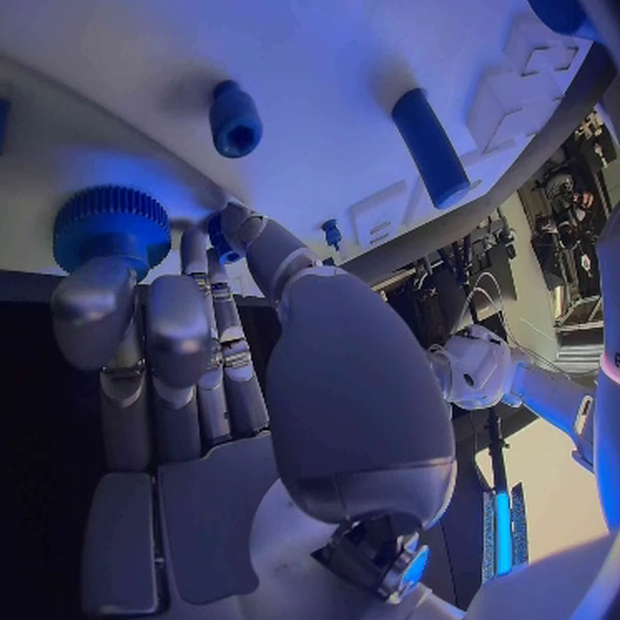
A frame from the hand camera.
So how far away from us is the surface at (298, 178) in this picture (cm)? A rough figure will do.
~11 centimetres

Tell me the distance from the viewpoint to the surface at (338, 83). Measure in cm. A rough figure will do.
~6 centimetres

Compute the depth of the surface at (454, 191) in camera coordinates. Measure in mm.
~71 millimetres

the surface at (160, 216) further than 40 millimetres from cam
Yes

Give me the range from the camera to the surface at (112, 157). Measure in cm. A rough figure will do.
~5 centimetres

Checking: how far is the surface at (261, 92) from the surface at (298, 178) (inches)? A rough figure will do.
~2 inches

